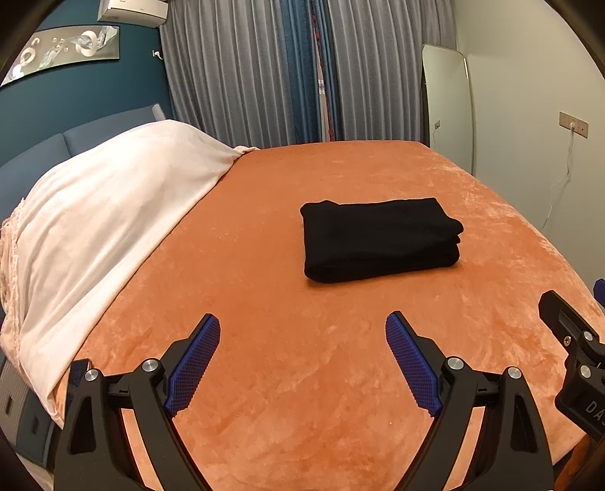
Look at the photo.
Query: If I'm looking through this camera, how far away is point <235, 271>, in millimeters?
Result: 441 millimeters
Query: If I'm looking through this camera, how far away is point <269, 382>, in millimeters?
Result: 249 millimeters
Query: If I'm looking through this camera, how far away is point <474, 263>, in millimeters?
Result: 364 millimeters
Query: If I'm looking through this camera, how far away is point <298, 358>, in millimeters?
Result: 277 millimeters
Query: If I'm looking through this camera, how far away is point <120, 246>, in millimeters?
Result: 496 millimeters
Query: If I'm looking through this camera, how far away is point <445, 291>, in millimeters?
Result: 326 millimeters
